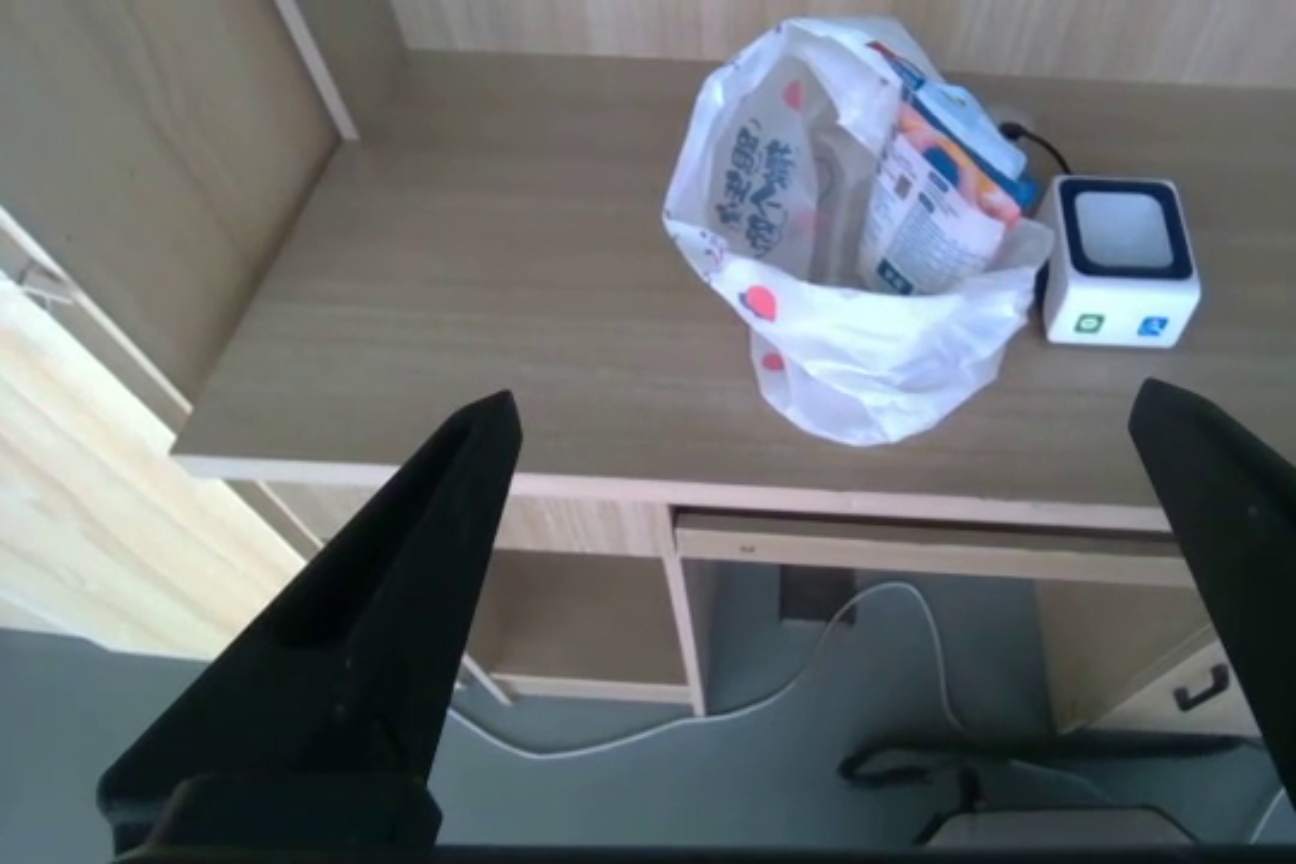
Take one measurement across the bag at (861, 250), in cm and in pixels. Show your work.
True span ≈ 27.5 cm
Edge pixels: (728, 62), (966, 397)
Span in pixels = √((966 - 728)² + (397 - 62)²) = 411 px
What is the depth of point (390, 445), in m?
0.512
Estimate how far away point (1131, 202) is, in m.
0.563
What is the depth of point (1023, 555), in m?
0.589
